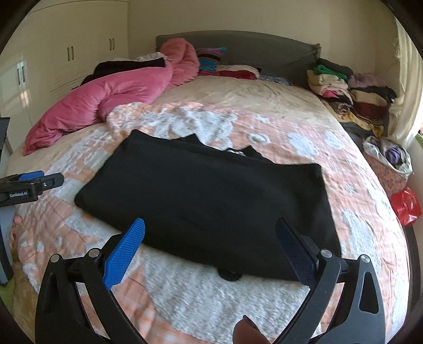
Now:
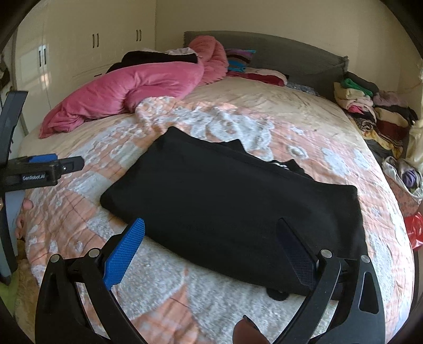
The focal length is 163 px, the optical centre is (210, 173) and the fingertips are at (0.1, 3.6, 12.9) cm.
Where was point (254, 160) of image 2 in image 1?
[211, 151]
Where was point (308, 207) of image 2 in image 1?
[265, 188]
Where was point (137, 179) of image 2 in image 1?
[103, 178]
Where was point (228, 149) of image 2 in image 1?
[185, 143]
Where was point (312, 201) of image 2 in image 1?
[269, 182]
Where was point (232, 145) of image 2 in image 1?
[188, 139]
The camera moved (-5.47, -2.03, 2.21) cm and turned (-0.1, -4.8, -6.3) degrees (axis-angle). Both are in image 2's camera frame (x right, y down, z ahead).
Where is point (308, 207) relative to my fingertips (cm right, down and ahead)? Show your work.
Same point in image 1: (265, 188)
Lens distortion: too large to triangulate
Depth ≈ 21.7 cm
Right of the camera ≈ 15.4 cm
Down from the camera ≈ 5.2 cm
From the fingertips = (right, down, depth) − fingertips = (15.4, 5.2, 21.7) − (0.1, 3.6, 12.9) = (15.3, 1.6, 8.8) cm
Between the fingers? no
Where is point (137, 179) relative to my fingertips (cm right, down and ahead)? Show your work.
Same point in image 1: (103, 178)
Lens distortion: too large to triangulate
Depth ≈ 23.4 cm
Right of the camera ≈ -11.3 cm
Down from the camera ≈ 0.9 cm
From the fingertips = (right, down, depth) − fingertips = (-11.3, 0.9, 23.4) − (0.1, 3.6, 12.9) = (-11.4, -2.7, 10.5) cm
Between the fingers? no
